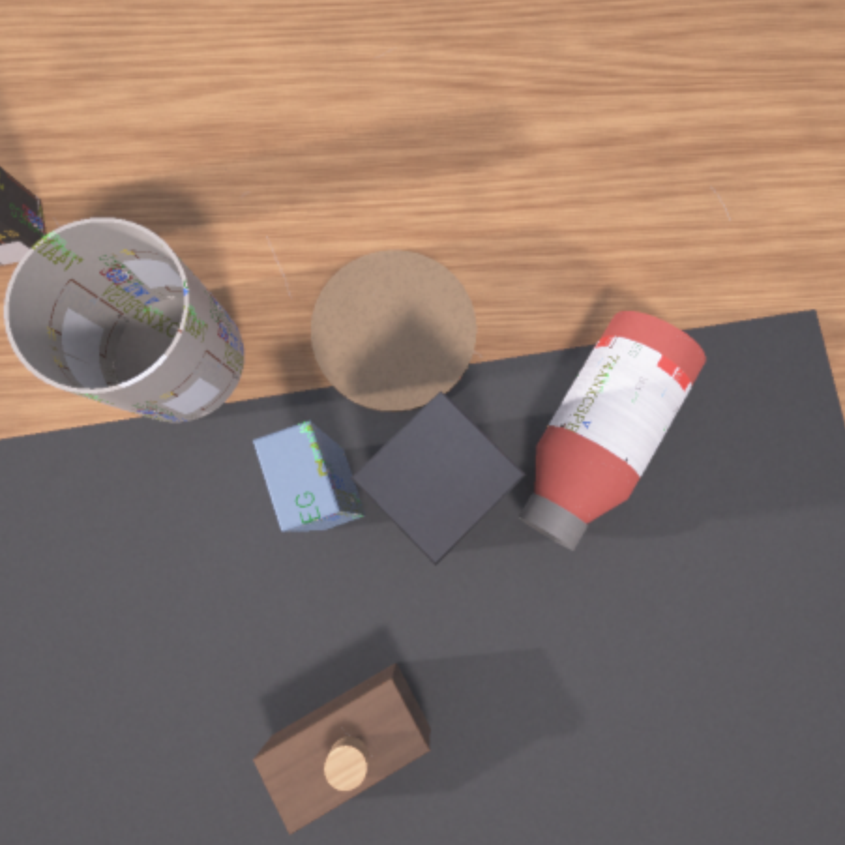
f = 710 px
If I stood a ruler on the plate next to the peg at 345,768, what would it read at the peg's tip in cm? 1.3
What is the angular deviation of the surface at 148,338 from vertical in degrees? 90
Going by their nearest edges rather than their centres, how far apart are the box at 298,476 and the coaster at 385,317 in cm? 2.5
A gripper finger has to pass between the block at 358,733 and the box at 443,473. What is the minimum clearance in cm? 5.6
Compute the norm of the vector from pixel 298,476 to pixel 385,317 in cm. 13.4
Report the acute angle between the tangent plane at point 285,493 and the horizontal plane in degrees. 0
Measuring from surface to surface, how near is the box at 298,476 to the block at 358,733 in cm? 7.3
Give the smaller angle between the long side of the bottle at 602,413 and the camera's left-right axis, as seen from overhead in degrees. 58
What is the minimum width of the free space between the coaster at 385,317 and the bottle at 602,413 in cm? 5.3
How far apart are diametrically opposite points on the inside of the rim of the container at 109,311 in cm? 6.9
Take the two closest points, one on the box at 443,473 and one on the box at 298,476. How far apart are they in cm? 0.8
